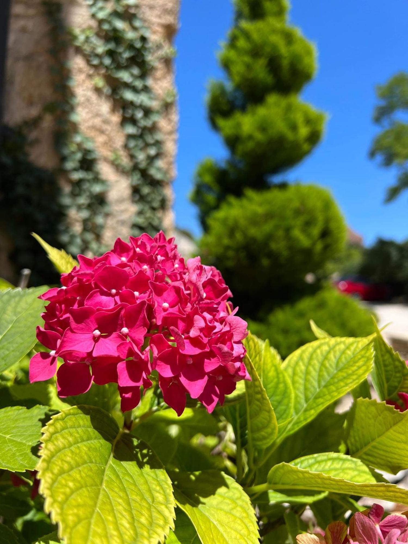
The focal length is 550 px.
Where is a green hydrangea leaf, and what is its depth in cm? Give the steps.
Location: (259, 411)
Endpoints: (249, 349), (263, 448)
Apparent span = √((263 − 249)² + (448 − 349)²) = 100 px
Real span ≈ 7.7 cm
Distance from the camera = focal length × real span / apparent span = 550 × 7.7 / 100 = 42.4 cm
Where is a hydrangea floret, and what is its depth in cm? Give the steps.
Location: (142, 326)
Endpoints: (42, 316), (244, 336)
Apparent span = √((244 − 42)² + (336 − 316)²) = 203 px
Real span ≈ 14.4 cm
Distance from the camera = focal length × real span / apparent span = 550 × 14.4 / 203 = 39.0 cm
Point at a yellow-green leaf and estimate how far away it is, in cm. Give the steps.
Location: (325, 373)
Endpoints: (284, 431), (369, 337)
Apparent span = √((369 − 284)² + (431 − 337)²) = 127 px
Real span ≈ 10.7 cm
Distance from the camera = focal length × real span / apparent span = 550 × 10.7 / 127 = 46.3 cm
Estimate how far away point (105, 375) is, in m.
0.377
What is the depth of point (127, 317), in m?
0.381
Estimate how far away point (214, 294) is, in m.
0.428
